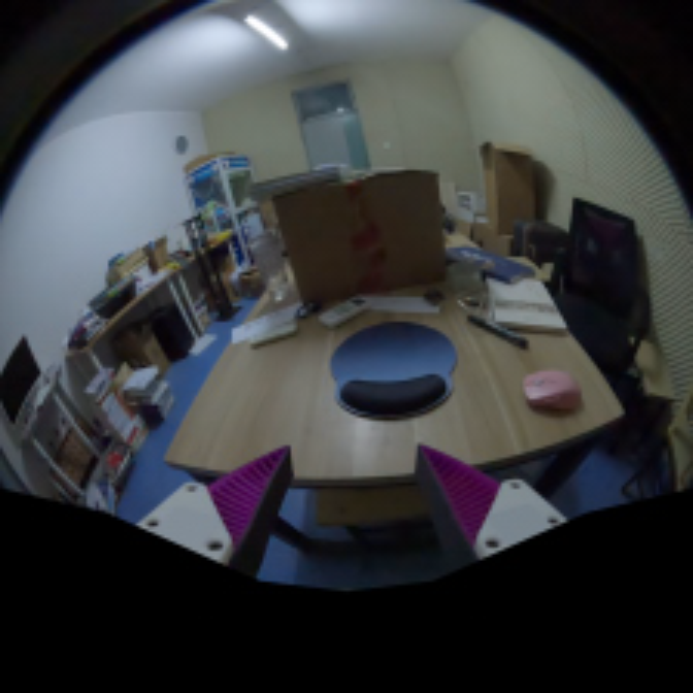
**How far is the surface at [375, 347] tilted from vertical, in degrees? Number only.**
89

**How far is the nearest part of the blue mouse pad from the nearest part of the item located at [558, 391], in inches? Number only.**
4.5

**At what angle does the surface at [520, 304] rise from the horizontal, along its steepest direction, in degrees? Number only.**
1

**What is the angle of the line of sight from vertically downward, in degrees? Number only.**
55

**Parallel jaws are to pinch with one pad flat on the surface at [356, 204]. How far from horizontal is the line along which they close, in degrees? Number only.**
2

